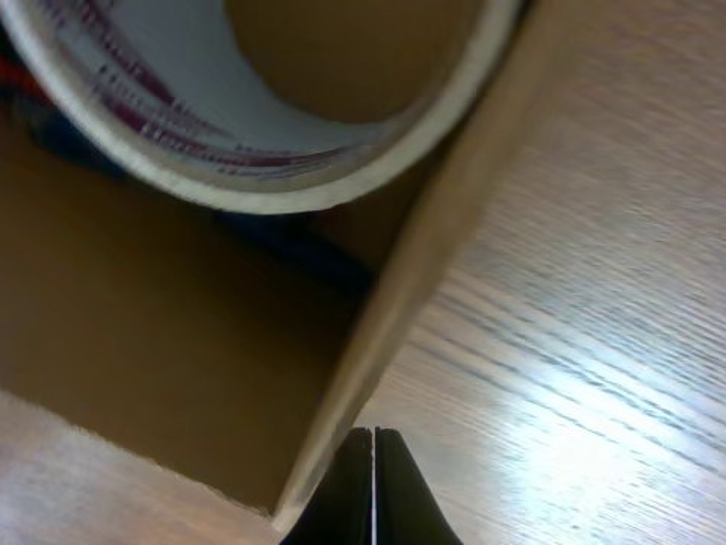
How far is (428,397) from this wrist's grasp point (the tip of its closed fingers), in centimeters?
11.0

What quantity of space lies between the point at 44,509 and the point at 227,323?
0.247 meters

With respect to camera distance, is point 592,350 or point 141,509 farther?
point 141,509

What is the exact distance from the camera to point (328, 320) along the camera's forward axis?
0.167m

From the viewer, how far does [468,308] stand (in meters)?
0.180

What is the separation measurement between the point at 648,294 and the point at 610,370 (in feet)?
0.107

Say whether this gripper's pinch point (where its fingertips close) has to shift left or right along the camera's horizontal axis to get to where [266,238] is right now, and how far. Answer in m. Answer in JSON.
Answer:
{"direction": "left", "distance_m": 0.036}

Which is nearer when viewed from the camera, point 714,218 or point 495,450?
point 714,218

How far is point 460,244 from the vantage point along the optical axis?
0.558 feet

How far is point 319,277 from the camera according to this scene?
0.178 m

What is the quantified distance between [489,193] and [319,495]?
119mm

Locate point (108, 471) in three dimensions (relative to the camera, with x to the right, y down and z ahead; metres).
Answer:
(-0.138, 0.108, 0.268)

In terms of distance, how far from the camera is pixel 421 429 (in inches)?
8.22

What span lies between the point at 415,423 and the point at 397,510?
15.0cm

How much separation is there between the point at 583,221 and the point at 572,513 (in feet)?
0.444

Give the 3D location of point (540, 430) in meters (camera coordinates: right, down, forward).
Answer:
(0.072, 0.064, 0.196)

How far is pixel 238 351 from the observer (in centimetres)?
14.2

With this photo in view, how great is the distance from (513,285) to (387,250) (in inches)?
1.81

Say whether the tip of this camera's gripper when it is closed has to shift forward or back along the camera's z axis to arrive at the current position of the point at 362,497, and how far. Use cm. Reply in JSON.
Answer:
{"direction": "back", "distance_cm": 2.7}

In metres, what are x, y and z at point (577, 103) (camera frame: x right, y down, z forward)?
(0.064, -0.050, 0.143)

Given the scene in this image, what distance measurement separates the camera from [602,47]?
136 millimetres

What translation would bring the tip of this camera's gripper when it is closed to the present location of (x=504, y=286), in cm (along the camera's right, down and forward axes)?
(4.8, -2.9, 7.8)

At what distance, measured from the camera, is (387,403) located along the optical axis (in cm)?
20.6

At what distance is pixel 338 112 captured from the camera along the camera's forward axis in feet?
0.521

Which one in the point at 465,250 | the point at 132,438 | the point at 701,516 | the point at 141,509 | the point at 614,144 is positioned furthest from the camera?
the point at 141,509

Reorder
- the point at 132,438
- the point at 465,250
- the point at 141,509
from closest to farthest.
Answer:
1. the point at 132,438
2. the point at 465,250
3. the point at 141,509
